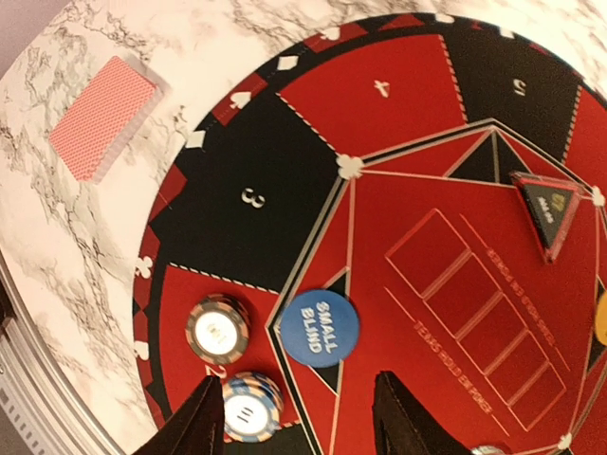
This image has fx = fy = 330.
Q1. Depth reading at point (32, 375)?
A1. 8.3 inches

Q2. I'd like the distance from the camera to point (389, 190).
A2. 7.8 inches

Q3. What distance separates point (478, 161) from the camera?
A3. 7.7 inches

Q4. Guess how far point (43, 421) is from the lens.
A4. 8.1 inches

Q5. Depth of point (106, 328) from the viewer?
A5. 8.2 inches

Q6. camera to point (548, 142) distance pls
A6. 7.5 inches

